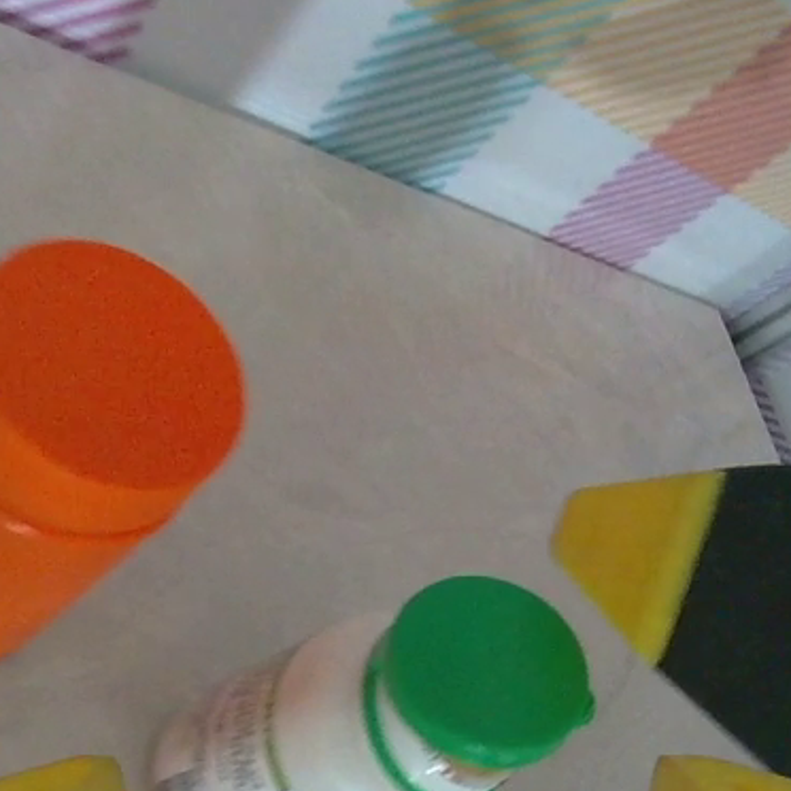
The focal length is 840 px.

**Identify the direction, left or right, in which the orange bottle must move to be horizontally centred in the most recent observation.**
right

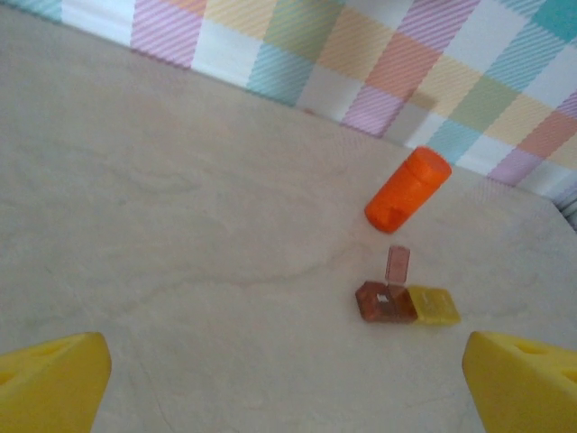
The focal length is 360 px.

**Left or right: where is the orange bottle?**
right

